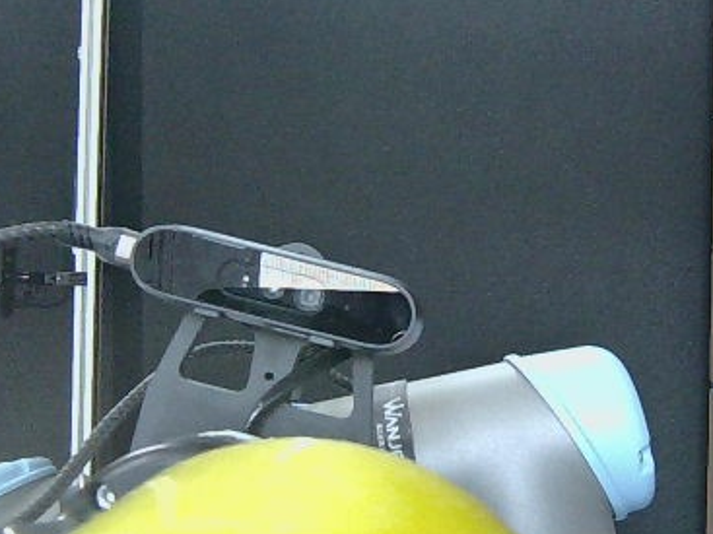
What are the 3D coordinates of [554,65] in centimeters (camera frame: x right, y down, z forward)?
(29.6, -30.3, 132.8)

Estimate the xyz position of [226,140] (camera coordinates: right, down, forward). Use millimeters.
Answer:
(-191, -187, 1372)

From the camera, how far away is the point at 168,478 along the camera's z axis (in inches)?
5.71

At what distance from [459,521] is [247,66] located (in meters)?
1.29

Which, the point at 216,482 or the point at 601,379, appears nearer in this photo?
the point at 216,482

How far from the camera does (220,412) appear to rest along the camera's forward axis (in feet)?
0.99

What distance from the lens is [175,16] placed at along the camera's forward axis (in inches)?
54.42

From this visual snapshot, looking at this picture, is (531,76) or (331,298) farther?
(531,76)

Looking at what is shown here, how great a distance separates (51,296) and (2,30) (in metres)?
0.40

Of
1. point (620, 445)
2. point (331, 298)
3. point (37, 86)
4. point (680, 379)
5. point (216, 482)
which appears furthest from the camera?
point (37, 86)

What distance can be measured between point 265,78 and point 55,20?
0.32 meters

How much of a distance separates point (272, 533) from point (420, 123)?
1.25 metres

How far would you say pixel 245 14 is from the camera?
1373 mm

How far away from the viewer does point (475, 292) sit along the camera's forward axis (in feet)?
4.38

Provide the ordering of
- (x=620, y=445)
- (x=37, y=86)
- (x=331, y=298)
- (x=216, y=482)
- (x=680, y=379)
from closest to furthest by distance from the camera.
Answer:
1. (x=216, y=482)
2. (x=331, y=298)
3. (x=620, y=445)
4. (x=680, y=379)
5. (x=37, y=86)

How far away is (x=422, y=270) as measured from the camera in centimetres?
134.2

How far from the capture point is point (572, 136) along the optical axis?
1.32 meters

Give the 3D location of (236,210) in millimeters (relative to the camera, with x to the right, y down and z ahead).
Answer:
(-177, -83, 1369)

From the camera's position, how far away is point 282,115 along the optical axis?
4.479 feet

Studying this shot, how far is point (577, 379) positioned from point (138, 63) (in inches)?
44.66

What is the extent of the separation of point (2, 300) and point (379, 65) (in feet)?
2.08

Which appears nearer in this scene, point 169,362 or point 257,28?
point 169,362

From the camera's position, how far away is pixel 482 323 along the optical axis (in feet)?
4.37
